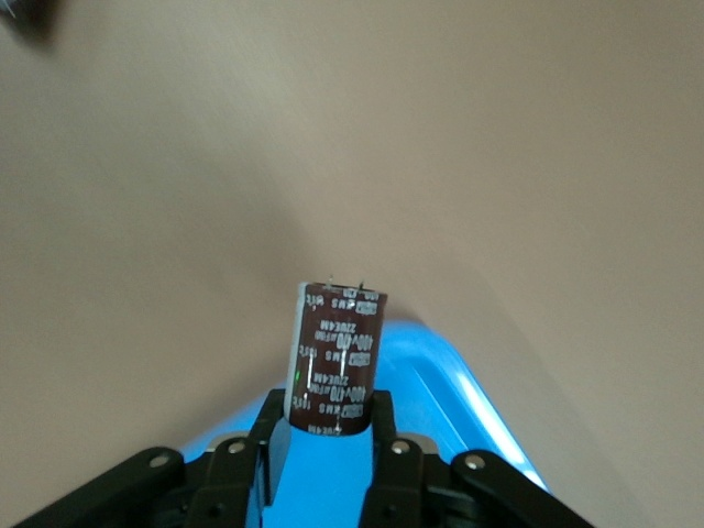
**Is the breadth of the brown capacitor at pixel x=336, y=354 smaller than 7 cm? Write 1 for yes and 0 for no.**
1

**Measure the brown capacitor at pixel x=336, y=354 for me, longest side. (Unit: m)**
0.047 m.

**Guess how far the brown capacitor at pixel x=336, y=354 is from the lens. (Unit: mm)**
134 mm.

